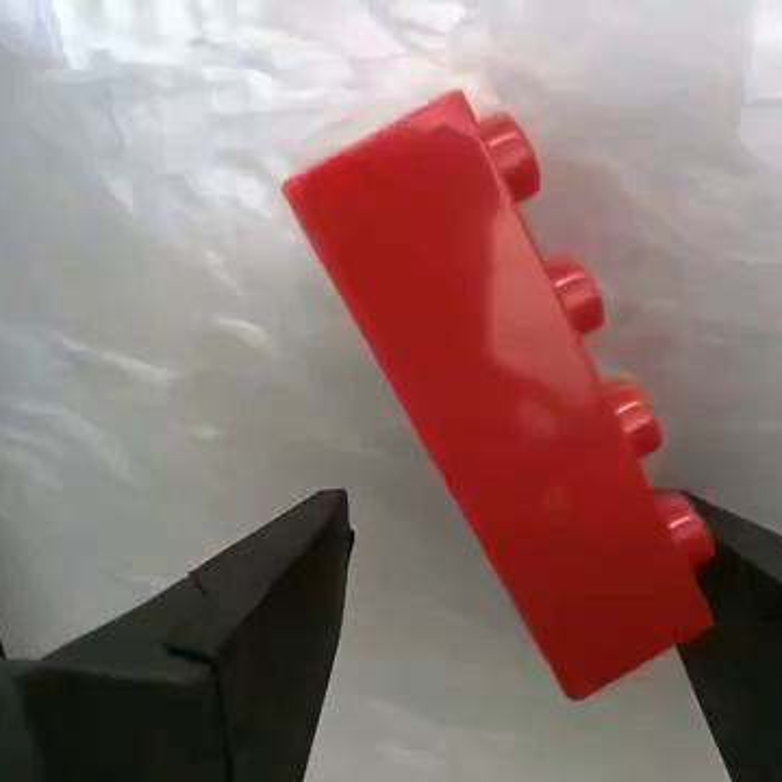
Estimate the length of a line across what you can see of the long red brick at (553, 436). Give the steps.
Actual span ~ 6.8 cm
Opposite edges: (385, 129), (670, 649)
Span in pixels = sqrt((670 - 385)**2 + (649 - 129)**2) = 593 px
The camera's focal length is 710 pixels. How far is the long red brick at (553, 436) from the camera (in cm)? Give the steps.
Depth = focal length * actual span / span in pixels = 710 * 6.8 / 593 = 8.1 cm
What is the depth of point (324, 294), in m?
0.111
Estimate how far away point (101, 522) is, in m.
0.142
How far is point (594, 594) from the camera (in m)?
0.083
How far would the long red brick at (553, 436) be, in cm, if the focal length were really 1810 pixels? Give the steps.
Depth = focal length * actual span / span in pixels = 1810 * 6.8 / 593 = 20.8 cm
